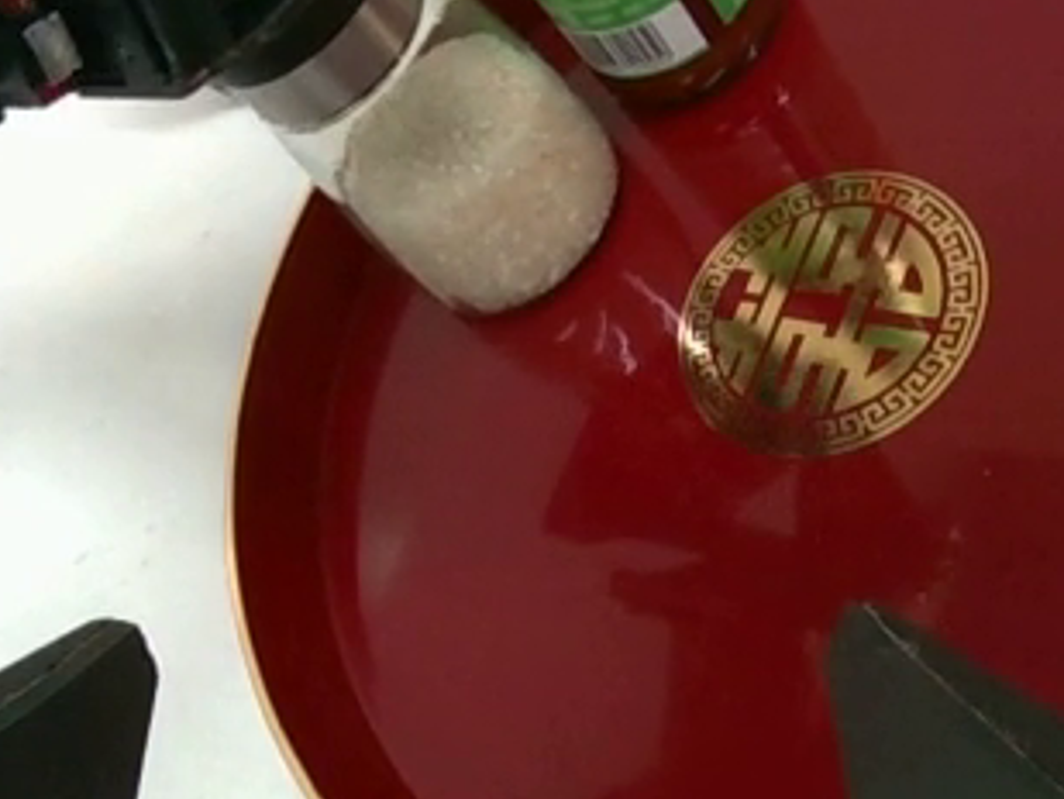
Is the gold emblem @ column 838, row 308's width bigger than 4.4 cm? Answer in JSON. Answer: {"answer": true}
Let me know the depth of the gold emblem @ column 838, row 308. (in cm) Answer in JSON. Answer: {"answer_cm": 29.2}
